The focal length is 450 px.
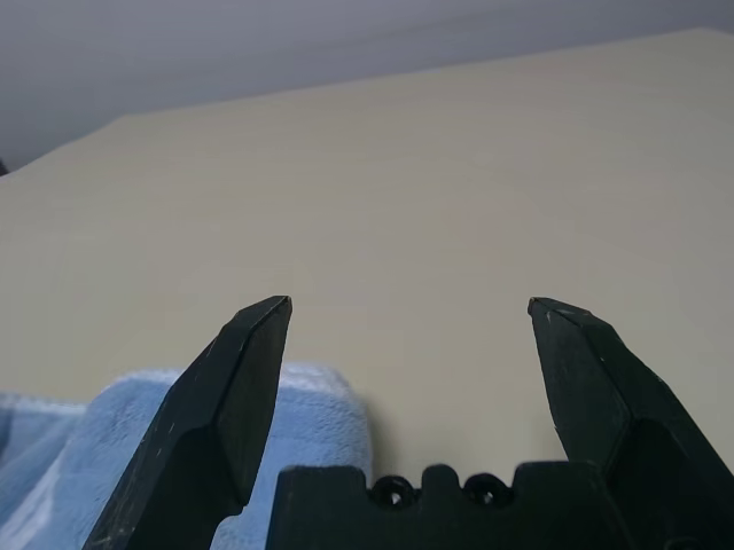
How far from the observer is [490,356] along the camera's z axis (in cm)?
22.1

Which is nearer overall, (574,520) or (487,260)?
(574,520)

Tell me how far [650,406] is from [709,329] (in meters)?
0.18

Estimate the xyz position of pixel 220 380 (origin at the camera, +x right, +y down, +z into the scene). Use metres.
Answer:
(-0.026, 0.019, 0.085)

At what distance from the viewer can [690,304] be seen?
0.756ft

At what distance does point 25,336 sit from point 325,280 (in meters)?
0.21

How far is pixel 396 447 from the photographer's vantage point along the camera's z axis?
0.19 m

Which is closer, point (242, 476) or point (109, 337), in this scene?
point (242, 476)

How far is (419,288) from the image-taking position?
28.2 cm

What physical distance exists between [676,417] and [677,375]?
146mm

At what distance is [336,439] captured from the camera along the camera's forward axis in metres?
0.17

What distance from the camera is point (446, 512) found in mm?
60

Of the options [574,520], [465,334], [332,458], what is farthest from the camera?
[465,334]

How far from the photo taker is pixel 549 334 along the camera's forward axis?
0.360ft

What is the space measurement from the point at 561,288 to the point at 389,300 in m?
0.10

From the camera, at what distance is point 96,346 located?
287mm

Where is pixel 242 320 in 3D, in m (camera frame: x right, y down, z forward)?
(-0.027, 0.010, 0.104)

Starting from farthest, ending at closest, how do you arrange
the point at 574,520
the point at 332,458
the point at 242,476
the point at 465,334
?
the point at 465,334, the point at 332,458, the point at 242,476, the point at 574,520

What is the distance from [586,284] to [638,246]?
56 mm

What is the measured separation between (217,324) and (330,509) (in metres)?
0.24

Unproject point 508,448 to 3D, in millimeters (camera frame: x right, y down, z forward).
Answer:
(57, 66, 177)

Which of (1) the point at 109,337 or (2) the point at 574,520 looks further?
(1) the point at 109,337

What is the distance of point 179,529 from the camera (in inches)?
2.88
